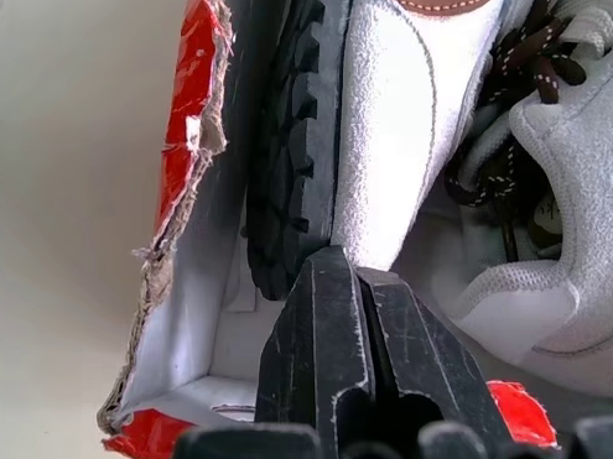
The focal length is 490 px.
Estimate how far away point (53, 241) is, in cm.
15.7
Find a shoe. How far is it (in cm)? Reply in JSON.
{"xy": [389, 36], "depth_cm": 10.2}
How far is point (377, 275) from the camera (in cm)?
9.7
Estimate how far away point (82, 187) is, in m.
0.160
